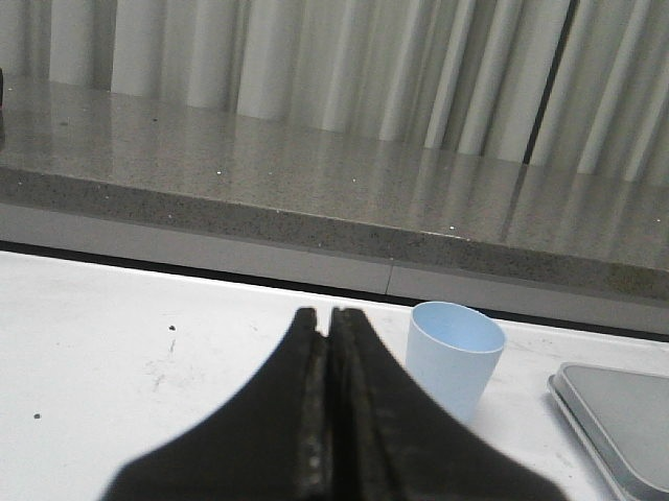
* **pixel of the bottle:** Can't see any bottle
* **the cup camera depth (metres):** 0.379
